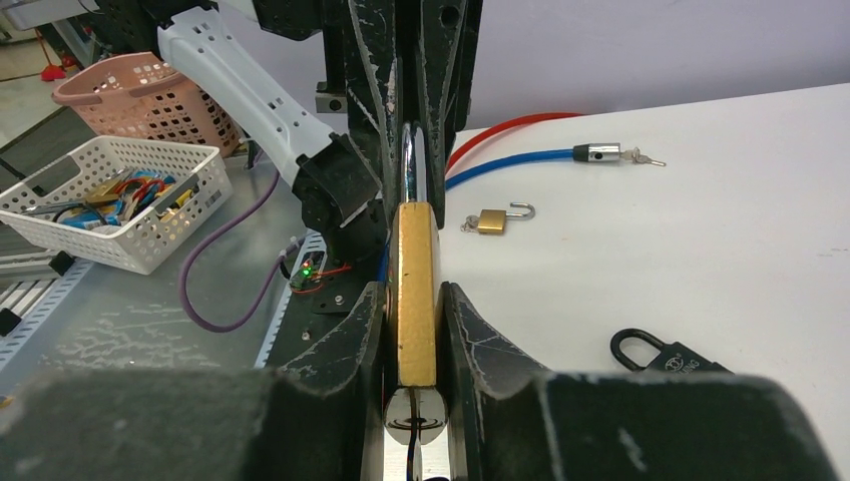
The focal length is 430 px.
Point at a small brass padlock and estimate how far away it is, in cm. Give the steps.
Location: (488, 222)
Opposite edges: (461, 229), (534, 211)
Apparent span = √((534 - 461)² + (229 - 211)²) = 75 px
True span ≈ 9.5 cm
Distance = focal length × true span / apparent span = 430 × 9.5 / 75 = 54.5 cm
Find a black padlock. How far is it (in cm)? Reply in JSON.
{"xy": [677, 361], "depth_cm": 34.8}
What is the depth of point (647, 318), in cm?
41.1
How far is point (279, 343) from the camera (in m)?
0.466
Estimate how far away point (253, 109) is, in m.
0.434
